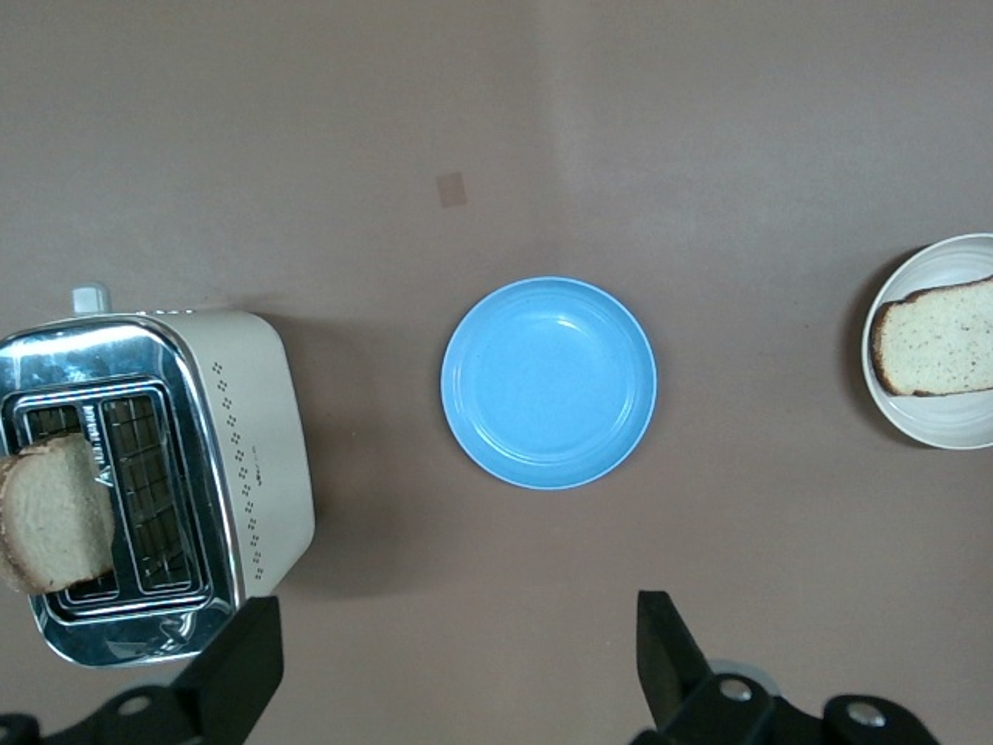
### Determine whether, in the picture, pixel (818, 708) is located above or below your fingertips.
below

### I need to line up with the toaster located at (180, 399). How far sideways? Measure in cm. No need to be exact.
left: 21 centimeters

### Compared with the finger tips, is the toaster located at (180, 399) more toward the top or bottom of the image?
top

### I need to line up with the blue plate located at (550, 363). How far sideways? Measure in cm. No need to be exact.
right: 6 centimeters

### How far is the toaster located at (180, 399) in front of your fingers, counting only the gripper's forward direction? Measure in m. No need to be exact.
0.24 meters

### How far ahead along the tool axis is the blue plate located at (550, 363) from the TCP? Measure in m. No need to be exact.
0.41 meters

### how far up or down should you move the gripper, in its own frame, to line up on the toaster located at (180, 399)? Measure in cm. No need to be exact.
up: 3 centimeters

